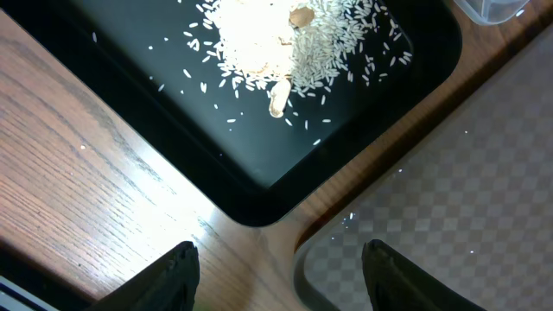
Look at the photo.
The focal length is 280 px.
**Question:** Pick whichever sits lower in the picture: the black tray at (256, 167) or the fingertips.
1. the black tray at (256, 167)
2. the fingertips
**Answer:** 2

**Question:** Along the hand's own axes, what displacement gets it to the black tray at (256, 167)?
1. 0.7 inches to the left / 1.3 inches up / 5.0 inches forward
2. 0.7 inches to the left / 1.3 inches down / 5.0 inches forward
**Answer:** 2

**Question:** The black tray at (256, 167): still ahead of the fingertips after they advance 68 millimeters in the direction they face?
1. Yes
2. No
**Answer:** 1

